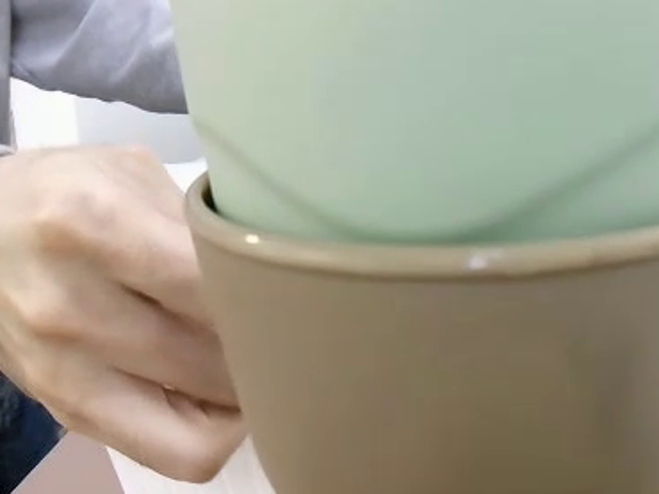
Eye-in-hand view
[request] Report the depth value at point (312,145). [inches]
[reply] ~2.5 inches.
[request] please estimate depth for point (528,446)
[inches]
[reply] ~2.5 inches.
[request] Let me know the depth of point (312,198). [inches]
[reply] ~2.6 inches.
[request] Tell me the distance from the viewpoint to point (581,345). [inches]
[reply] ~2.3 inches.
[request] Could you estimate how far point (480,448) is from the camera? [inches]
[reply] ~2.6 inches.
